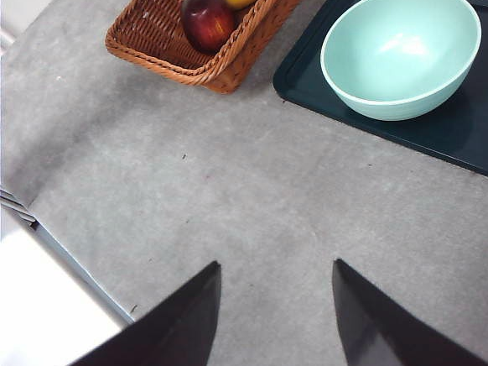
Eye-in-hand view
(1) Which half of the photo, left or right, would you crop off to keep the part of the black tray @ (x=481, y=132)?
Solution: left
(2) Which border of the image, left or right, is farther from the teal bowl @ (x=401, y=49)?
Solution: left
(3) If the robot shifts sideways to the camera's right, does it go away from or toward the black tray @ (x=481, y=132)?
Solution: toward
